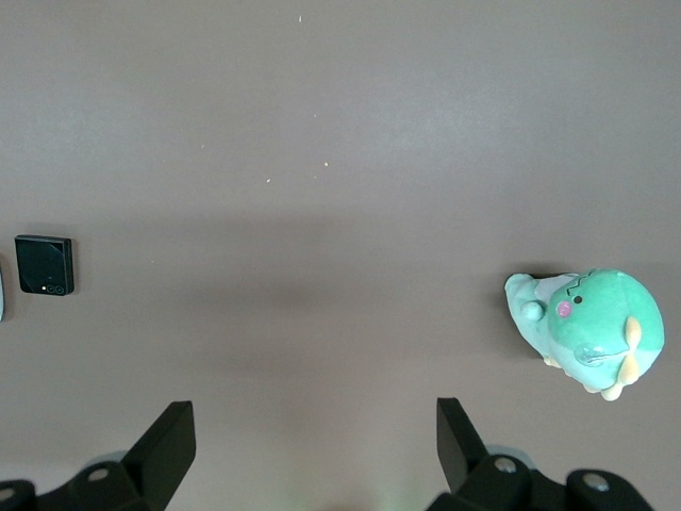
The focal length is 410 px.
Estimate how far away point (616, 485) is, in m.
0.091
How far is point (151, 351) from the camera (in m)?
0.620
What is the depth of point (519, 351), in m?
0.585
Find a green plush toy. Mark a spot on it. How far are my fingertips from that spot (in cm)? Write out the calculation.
Where the fingertips would meet: pixel (315, 407), depth ≈ 16.4 cm
Green plush toy: pixel (594, 325), depth ≈ 39.8 cm
Forward = object depth − fingertip depth = 39.8 − 16.4 = 23.4 cm
Right of the fingertips ≈ 25.6 cm
Down from the fingertips ≈ 0.7 cm
Straight-line distance = √(forward² + right² + down²) = √(23.4² + 25.6² + 0.7²) = 34.7 cm
